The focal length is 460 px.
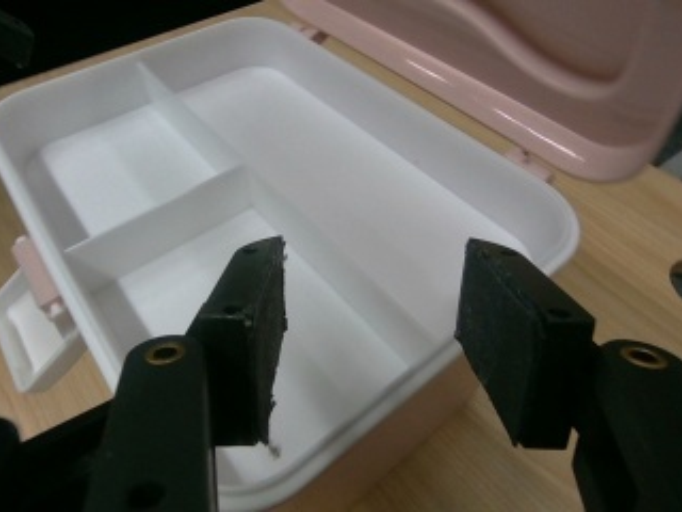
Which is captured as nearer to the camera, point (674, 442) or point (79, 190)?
point (674, 442)

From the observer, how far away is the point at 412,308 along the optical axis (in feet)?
0.572

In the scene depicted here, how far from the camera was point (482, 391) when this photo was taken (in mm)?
260

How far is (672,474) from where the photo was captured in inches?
1.95

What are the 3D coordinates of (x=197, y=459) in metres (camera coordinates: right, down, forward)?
(-0.016, 0.022, 0.050)

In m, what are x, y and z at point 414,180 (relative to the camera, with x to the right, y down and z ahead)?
(0.034, -0.035, 0.218)

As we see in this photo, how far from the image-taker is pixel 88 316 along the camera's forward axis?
0.140 m

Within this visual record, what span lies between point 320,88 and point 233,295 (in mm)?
201

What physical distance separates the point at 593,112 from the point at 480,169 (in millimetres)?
45

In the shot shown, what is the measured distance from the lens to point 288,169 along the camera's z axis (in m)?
0.223

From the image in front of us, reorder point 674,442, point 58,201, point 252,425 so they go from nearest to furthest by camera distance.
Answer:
1. point 674,442
2. point 252,425
3. point 58,201

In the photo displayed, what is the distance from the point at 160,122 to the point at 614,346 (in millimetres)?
235

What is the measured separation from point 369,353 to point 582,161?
0.106m

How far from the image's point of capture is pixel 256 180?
189mm

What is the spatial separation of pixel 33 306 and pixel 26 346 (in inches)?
0.63

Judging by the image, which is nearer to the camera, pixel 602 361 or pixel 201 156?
pixel 602 361

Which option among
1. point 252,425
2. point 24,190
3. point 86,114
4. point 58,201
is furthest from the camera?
point 86,114

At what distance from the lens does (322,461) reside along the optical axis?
0.114 m

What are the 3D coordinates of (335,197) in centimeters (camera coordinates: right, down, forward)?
(-0.3, -2.7, 21.2)

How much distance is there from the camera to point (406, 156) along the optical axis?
0.226 metres

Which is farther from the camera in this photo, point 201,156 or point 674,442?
point 201,156

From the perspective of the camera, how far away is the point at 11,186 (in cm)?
17.4
